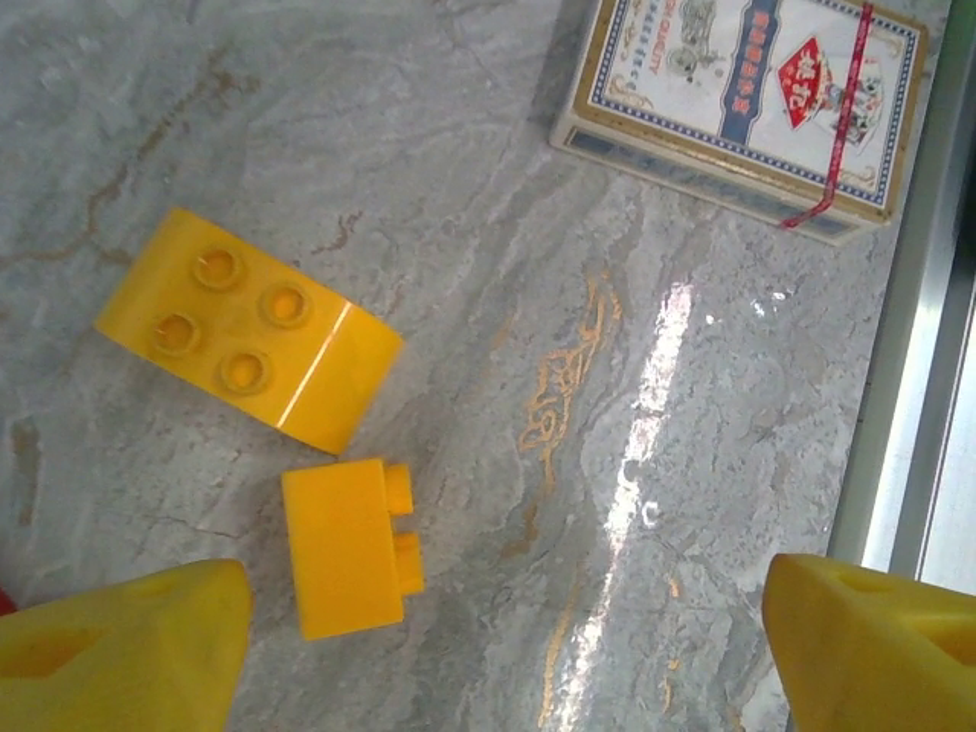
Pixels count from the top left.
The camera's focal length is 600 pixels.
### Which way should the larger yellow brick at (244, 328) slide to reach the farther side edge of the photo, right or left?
right

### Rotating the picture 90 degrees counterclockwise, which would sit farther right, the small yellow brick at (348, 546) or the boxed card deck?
the small yellow brick

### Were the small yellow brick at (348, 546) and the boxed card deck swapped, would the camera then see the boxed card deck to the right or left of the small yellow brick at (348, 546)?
left

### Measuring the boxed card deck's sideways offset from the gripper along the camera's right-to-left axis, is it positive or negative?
negative

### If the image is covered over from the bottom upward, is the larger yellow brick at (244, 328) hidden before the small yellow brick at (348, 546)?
no

